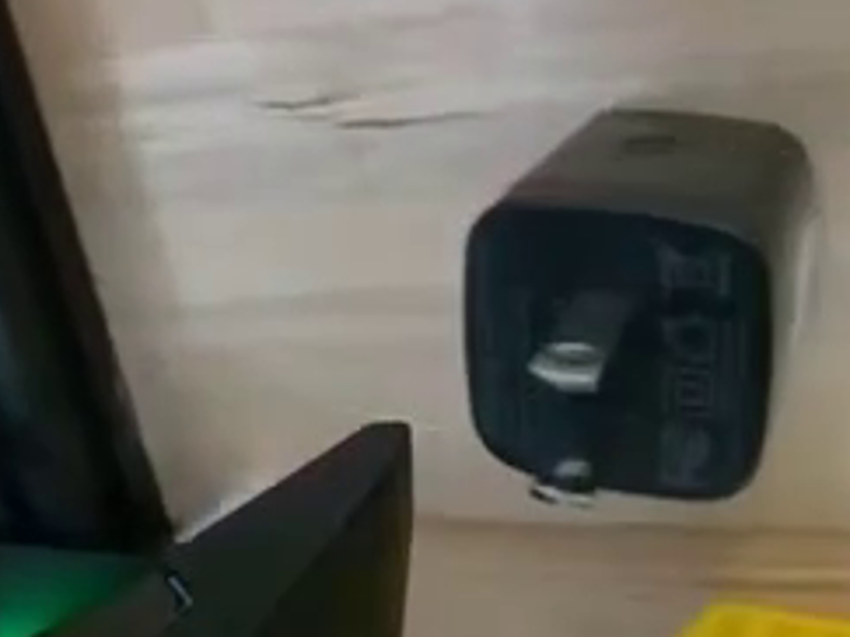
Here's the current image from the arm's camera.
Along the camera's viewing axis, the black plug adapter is 11.3 cm out.
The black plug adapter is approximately 3.3 cm in width.
